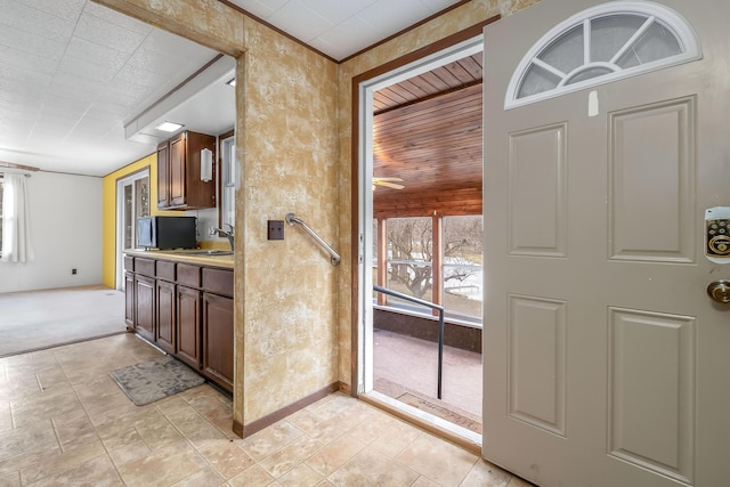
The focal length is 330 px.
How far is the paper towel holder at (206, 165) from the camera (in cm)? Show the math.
Edge pixels: (206, 148), (206, 182)
Actual size ~ 38.4 cm
Apparent size = 182 - 148 = 34 px
Distance = focal length * actual size / apparent size = 330 * 38.4 / 34 = 372.7 cm
